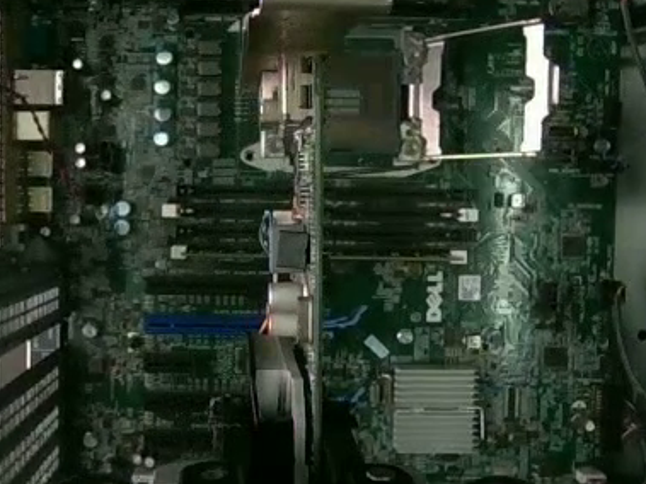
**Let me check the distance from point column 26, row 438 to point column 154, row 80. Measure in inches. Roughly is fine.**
7 inches.

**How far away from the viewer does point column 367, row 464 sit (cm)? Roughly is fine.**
12 centimetres.

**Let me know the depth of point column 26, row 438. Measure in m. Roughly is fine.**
0.28 metres.

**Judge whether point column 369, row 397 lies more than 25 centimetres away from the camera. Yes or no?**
Yes.

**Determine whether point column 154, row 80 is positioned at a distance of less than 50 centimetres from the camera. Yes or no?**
Yes.

